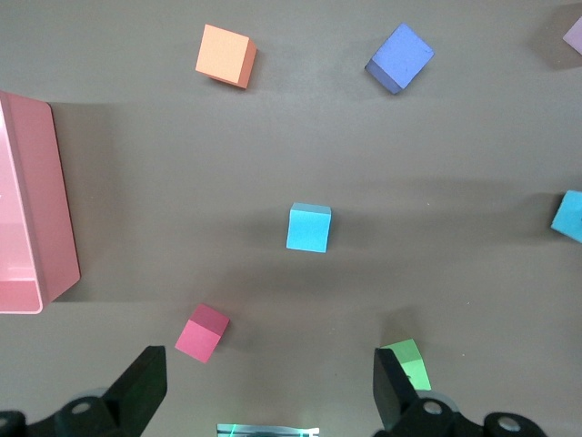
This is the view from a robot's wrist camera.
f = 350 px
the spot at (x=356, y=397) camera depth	0.646 meters.
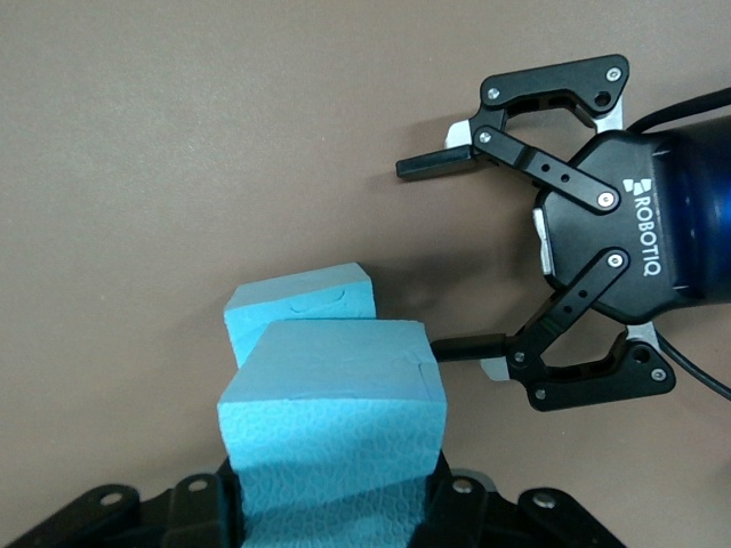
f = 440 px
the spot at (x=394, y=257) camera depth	0.241 meters.
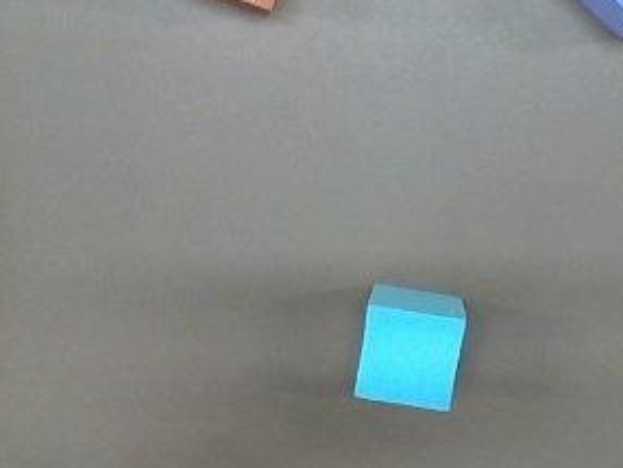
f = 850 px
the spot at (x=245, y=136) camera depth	0.553 meters.
